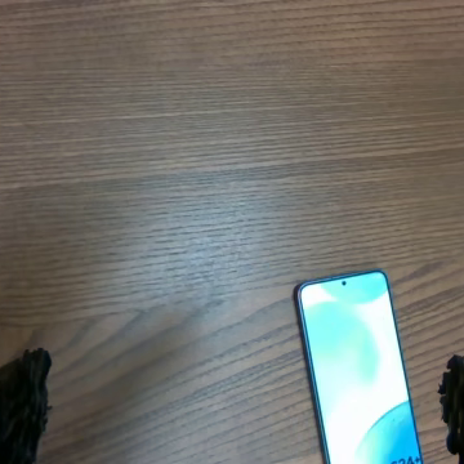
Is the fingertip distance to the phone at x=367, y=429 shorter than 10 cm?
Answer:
nope
